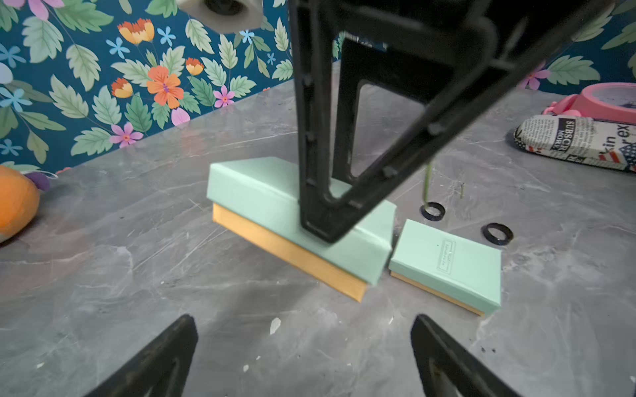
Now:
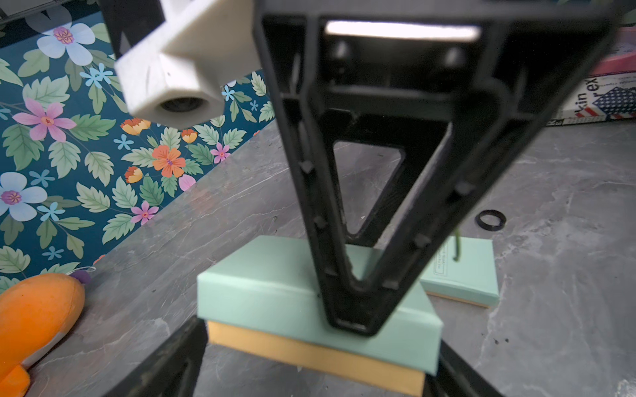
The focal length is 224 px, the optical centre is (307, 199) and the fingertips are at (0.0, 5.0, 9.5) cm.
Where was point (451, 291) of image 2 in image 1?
[450, 290]
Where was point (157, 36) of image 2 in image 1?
out of view
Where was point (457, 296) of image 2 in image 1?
[454, 297]
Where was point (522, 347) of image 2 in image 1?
[507, 360]
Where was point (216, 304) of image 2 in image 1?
[222, 191]
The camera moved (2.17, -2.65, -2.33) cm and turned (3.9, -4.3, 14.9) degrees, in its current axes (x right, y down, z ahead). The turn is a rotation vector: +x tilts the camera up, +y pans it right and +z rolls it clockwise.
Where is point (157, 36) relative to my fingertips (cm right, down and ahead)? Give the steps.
Same point in image 1: out of view, so can't triangulate
Depth by eye ≈ 7.7 cm
Right of the camera ≈ -5.2 cm
Down from the camera ≈ -5.2 cm
From the fingertips = (right, down, depth) − fingertips = (-5.2, -5.2, 7.7) − (0.0, 5.0, 9.5) = (-5.2, -10.2, -1.8) cm
Would closing now pinch that exact spot? no
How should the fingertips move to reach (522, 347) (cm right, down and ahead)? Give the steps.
Same point in image 1: (507, 360)
Lens distortion: small
Without the rotation = (507, 360) rotated by (-3.9, 4.3, -14.9) degrees = (593, 331)
Shift in x = 593 − 522 = 71 px
Pixels from centre = 593 − 307 = 286 px
Depth = (focal length × move right − pixels from centre × move ahead) / shift = (224 × 2.17 − 286 × (-2.33)) / 71 = (486.08 − (-666.38)) / 71 = 1152.46 / 71 = 16.2 cm
Right of the camera ≈ 15.6 cm
Down from the camera ≈ 10.0 cm
From the fingertips = (right, down, depth) − fingertips = (15.6, 10.0, 16.2) − (0.0, 5.0, 9.5) = (15.6, 5.0, 6.7) cm
Would closing now pinch that exact spot? no
